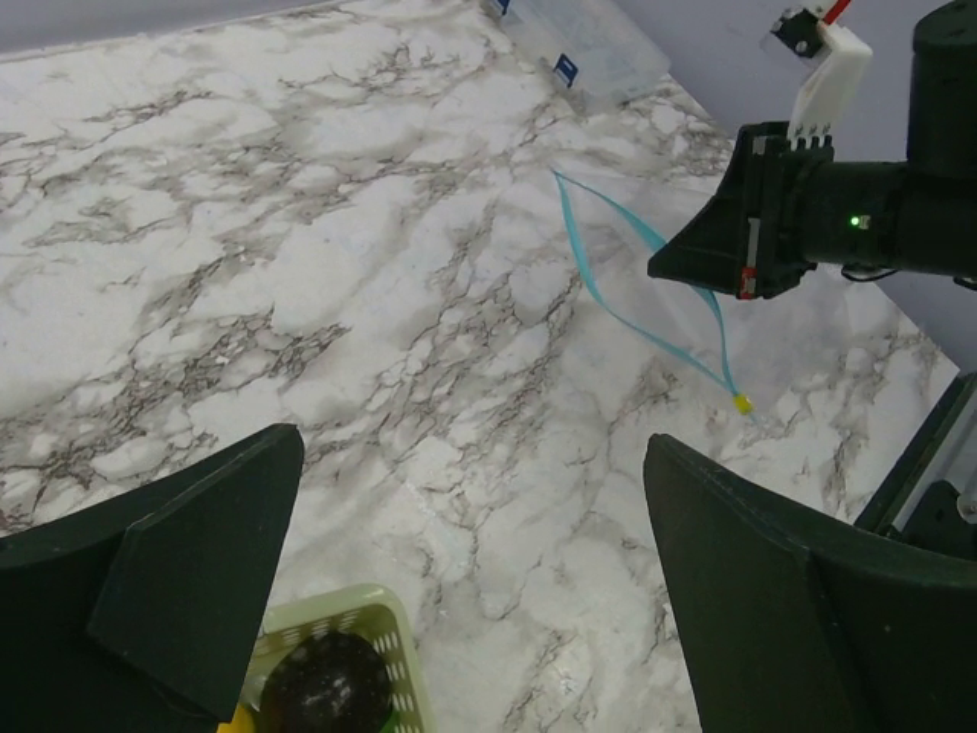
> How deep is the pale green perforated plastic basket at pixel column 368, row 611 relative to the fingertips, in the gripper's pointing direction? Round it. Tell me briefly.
About 2 centimetres, forward only.
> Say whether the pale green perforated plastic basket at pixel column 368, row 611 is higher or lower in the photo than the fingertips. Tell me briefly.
The pale green perforated plastic basket at pixel column 368, row 611 is lower in the photo.
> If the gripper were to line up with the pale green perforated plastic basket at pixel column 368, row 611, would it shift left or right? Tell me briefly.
Left, that's it.
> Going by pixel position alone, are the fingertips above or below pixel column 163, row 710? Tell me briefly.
In the image, the fingertips are above pixel column 163, row 710.
